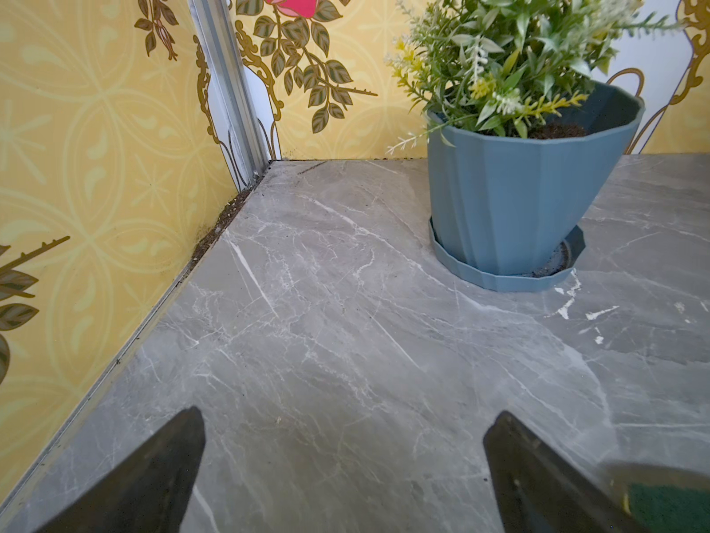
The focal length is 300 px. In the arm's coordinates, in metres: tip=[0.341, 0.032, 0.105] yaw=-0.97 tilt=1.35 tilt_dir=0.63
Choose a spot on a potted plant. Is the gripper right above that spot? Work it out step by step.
Potted plant: pixel (530, 130)
Spot straight below the gripper: (359, 514)
Error right in the picture ≈ 0.121 m
Error up in the picture ≈ 0.146 m
Picture right, in the arm's axes = (cos(yaw), sin(yaw)) = (cos(-0.97), sin(-0.97)) = (0.565, -0.825)
Picture up, in the arm's axes = (-sin(yaw), cos(yaw)) = (0.825, 0.565)
Move = error right × picture right + error up × picture up = 0.121 × (0.565, -0.825) + 0.146 × (0.825, 0.565) = (0.189, -0.017) m
Goal = tip + move = (0.341, 0.032) + (0.189, -0.017) = (0.530, 0.015) m
Length of the move = √(0.189² + (-0.017)²) = 0.190 m
Lined up (within 0.02 m)? 0.190 ≥ 0.02, so no
